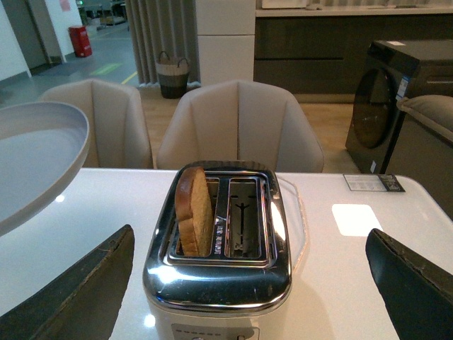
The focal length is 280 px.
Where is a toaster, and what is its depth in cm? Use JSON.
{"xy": [228, 294], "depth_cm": 25.5}
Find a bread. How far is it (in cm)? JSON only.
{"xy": [192, 201], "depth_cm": 31.5}
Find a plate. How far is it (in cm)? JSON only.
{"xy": [44, 144], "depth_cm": 32.7}
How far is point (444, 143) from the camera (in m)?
1.258
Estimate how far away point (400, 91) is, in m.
1.584
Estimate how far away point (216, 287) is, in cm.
26.0
